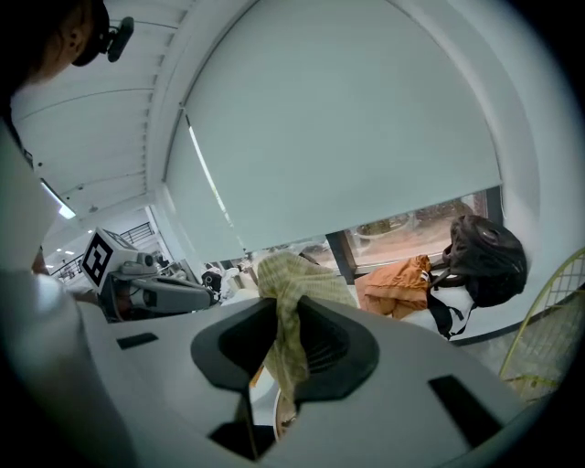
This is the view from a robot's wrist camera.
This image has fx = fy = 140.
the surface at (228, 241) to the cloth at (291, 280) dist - 143.4 cm
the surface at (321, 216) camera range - 71.9 cm
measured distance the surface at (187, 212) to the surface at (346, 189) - 214.6 cm
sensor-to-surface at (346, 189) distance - 59.6 cm
